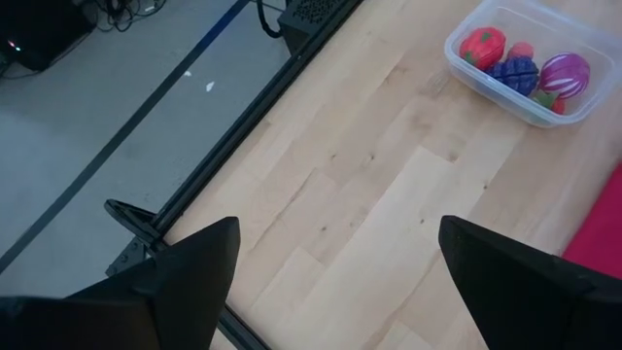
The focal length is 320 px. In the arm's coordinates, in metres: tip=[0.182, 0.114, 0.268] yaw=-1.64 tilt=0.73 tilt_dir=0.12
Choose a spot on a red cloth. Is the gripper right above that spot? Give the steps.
Red cloth: pixel (595, 247)
Spot straight below the gripper: (363, 278)
Offset right in the image ~ 0.243 m
Offset up in the image ~ 0.027 m
Image right, in the arm's axes = (cos(yaw), sin(yaw)) = (cos(-1.64), sin(-1.64)) = (-0.069, -0.998)
Image up, in the arm's axes = (-sin(yaw), cos(yaw)) = (0.998, -0.069)
Move = offset right * image right + offset up * image up = 0.243 * (-0.069, -0.998) + 0.027 * (0.998, -0.069) = (0.010, -0.244) m
Goal = tip + move = (0.182, 0.114) + (0.010, -0.244) = (0.192, -0.130) m
Distance to move = sqrt(0.010**2 + (-0.244)**2) = 0.244 m
Lined up (within 0.02 m)? 0.244 >= 0.02, so no
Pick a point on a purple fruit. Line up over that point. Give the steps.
Purple fruit: pixel (565, 77)
Spot straight below the gripper: (363, 278)
Offset right in the image ~ 0.238 m
Offset up in the image ~ 0.208 m
Image right, in the arm's axes = (cos(yaw), sin(yaw)) = (cos(-1.64), sin(-1.64)) = (-0.069, -0.998)
Image up, in the arm's axes = (-sin(yaw), cos(yaw)) = (0.998, -0.069)
Move = offset right * image right + offset up * image up = 0.238 * (-0.069, -0.998) + 0.208 * (0.998, -0.069) = (0.191, -0.252) m
Goal = tip + move = (0.182, 0.114) + (0.191, -0.252) = (0.373, -0.138) m
Distance to move = sqrt(0.191**2 + (-0.252)**2) = 0.316 m
Lined up already (within 0.02 m)? 0.316 >= 0.02, so no
